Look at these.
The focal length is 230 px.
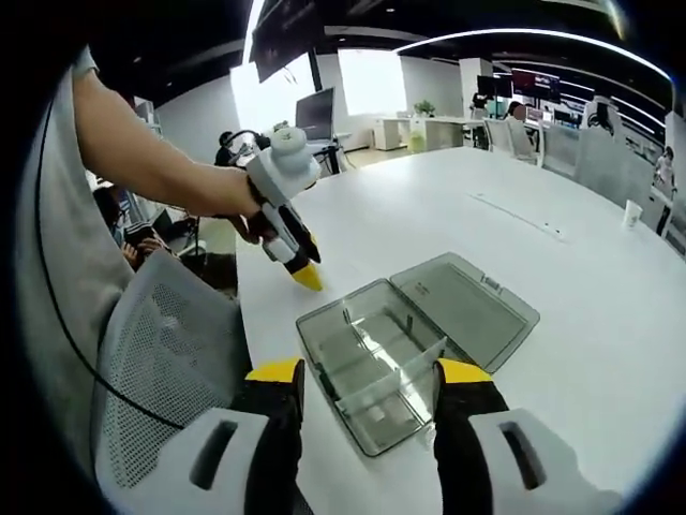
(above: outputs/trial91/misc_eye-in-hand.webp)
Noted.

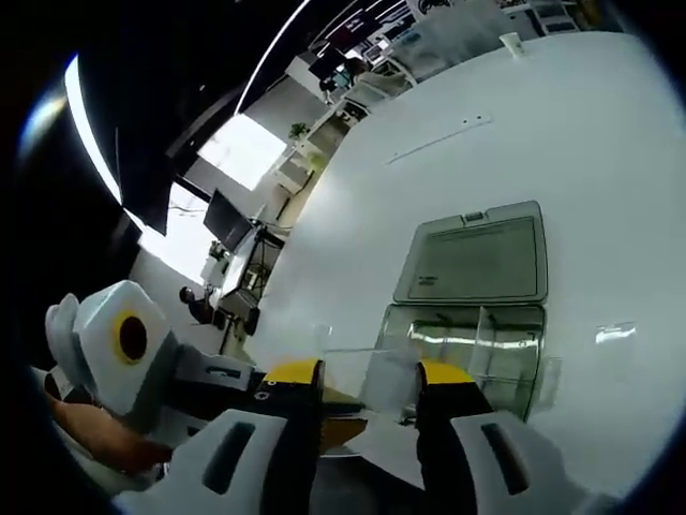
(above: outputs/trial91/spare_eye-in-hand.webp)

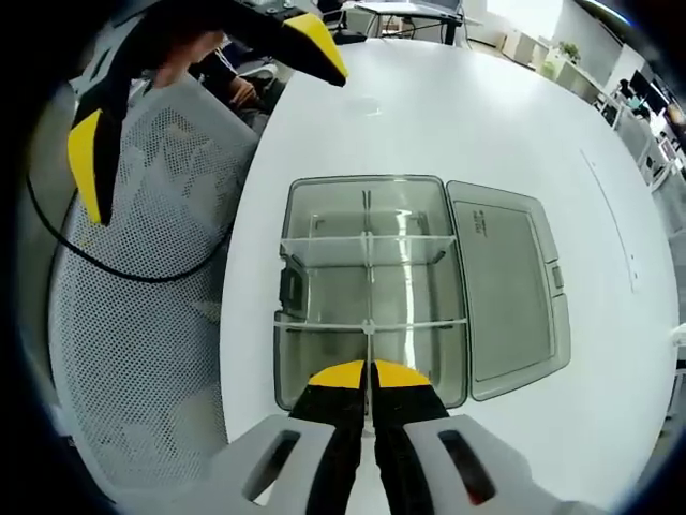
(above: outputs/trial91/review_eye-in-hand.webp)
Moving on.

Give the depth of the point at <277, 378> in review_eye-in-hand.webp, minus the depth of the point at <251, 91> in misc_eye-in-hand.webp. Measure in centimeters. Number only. -284
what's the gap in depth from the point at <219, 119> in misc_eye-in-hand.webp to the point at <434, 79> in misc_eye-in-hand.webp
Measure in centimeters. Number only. 119
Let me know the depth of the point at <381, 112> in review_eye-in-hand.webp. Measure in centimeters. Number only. 26
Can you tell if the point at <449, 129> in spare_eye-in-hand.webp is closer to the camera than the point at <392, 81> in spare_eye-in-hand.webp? yes
